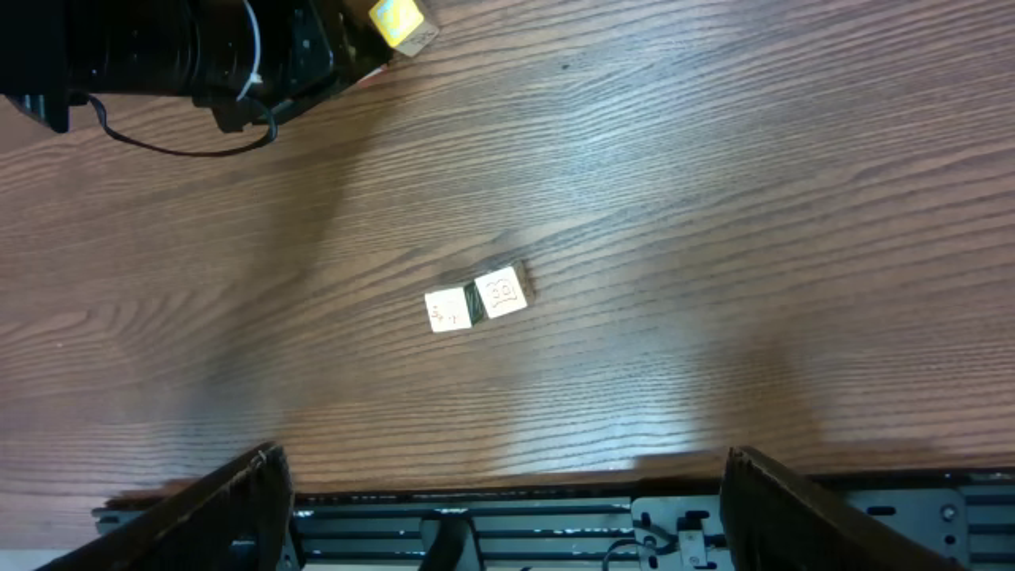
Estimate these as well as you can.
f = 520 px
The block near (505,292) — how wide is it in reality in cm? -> 3.3cm
